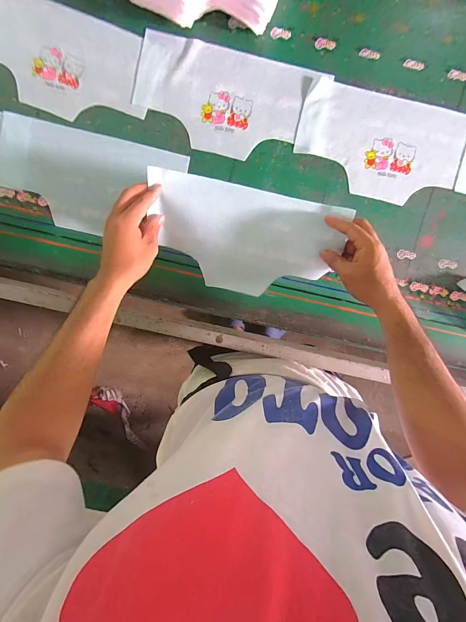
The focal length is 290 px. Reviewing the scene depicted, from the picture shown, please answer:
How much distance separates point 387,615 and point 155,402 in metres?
1.510

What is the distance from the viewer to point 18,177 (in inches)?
20.00

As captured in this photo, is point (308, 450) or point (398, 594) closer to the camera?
point (398, 594)

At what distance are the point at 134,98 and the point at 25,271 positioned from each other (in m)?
0.368

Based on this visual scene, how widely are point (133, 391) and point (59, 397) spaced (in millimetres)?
1266

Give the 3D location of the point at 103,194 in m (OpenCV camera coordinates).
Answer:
(-0.230, -0.207, 0.507)

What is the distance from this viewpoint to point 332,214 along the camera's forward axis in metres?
0.456

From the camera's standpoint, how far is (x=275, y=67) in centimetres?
48.4

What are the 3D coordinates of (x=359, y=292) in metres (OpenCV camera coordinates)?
(0.187, -0.027, 0.421)

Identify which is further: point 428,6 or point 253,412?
point 428,6

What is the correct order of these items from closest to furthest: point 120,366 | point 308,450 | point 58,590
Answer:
point 58,590, point 308,450, point 120,366

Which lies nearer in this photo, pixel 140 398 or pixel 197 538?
pixel 197 538

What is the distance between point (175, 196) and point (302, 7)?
38.8cm

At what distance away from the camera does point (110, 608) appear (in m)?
0.143

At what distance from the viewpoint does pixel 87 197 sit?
0.506 metres

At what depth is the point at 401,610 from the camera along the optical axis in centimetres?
15.3

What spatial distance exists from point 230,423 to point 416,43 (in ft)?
2.234

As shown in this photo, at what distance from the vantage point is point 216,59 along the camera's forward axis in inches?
19.20

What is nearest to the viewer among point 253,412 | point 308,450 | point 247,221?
point 308,450

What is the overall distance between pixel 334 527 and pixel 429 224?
0.511m

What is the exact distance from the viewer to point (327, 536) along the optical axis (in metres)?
0.188

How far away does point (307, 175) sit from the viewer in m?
0.502

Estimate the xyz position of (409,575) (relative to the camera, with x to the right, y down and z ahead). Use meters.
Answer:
(0.104, 0.156, 0.168)
